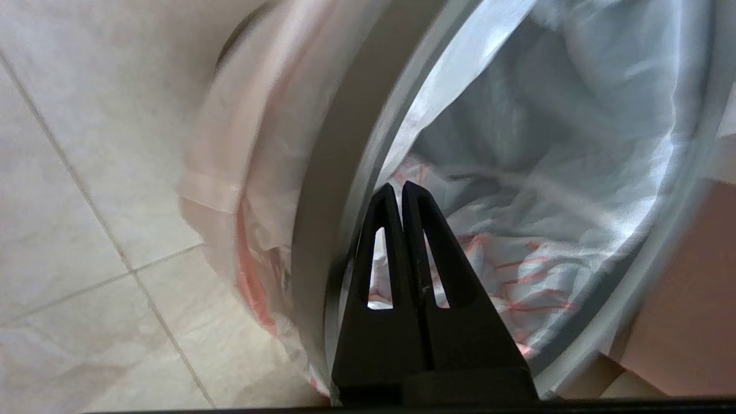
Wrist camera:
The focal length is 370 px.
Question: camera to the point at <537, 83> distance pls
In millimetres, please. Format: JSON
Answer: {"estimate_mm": 221}

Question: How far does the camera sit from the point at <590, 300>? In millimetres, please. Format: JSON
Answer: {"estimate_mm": 227}

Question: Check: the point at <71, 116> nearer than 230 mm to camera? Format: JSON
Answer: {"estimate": false}

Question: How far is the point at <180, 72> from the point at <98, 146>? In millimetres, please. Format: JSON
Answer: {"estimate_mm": 93}

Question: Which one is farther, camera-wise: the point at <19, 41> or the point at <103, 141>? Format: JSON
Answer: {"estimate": "point at <103, 141>"}

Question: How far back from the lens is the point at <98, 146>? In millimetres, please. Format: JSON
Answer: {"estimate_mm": 311}

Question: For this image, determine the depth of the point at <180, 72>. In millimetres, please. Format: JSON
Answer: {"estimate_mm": 322}

